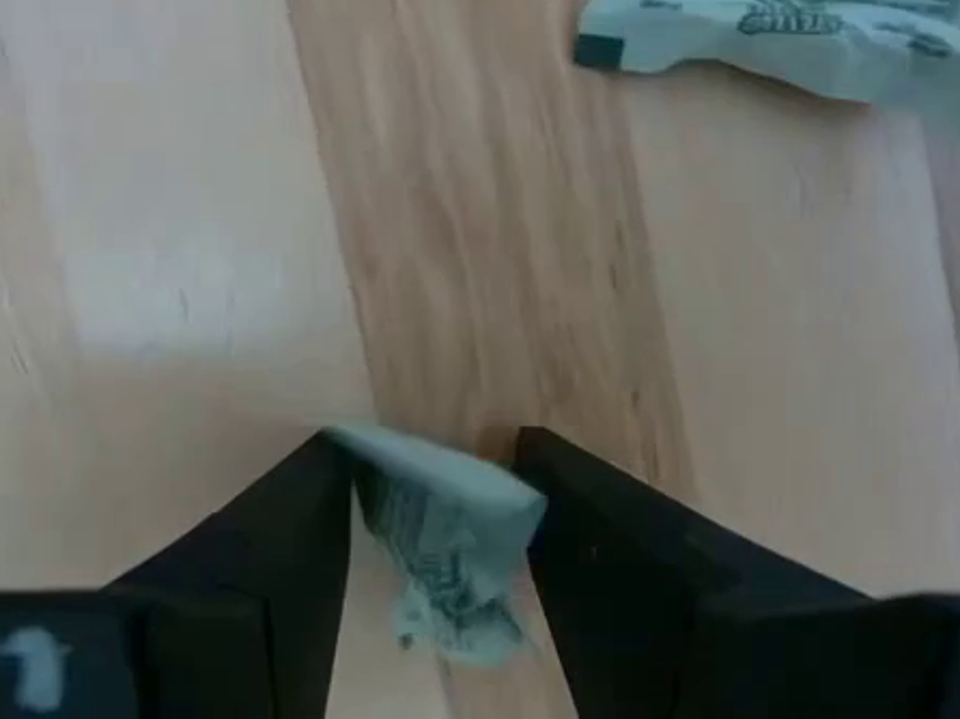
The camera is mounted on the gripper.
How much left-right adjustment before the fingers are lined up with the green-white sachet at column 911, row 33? right by 6.4 centimeters
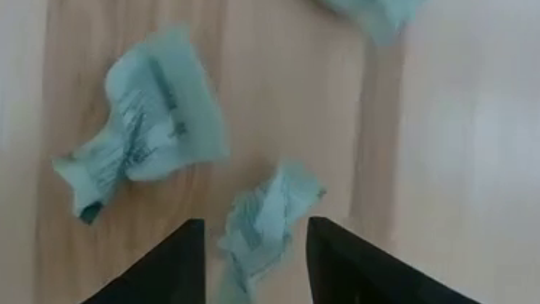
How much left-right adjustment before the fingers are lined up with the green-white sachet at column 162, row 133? left by 2.4 centimeters
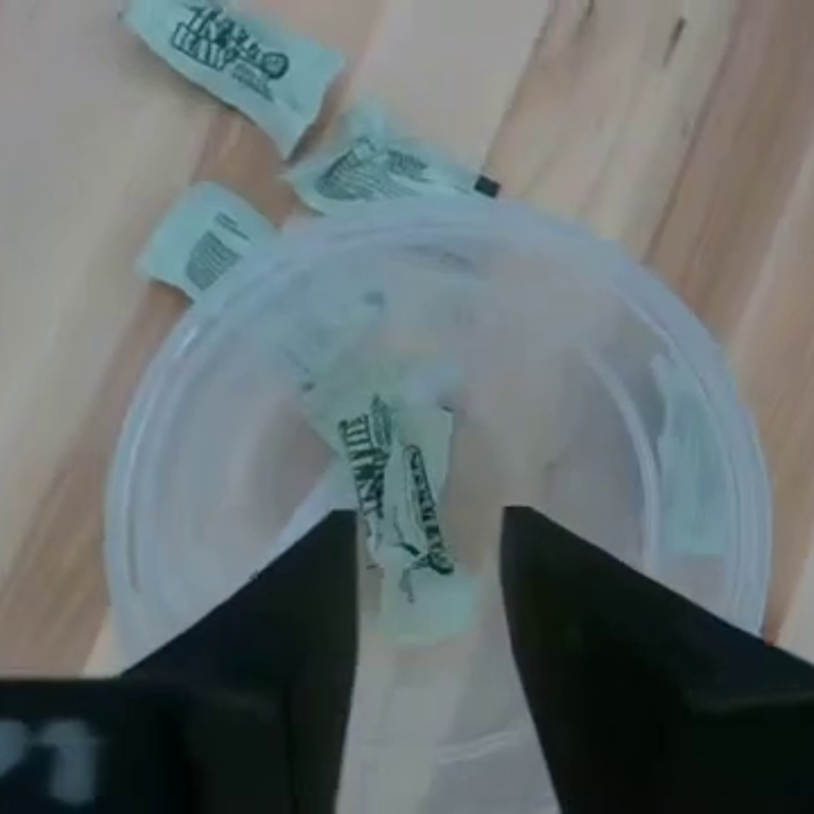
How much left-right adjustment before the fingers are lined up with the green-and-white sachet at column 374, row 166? left by 1.0 centimeters
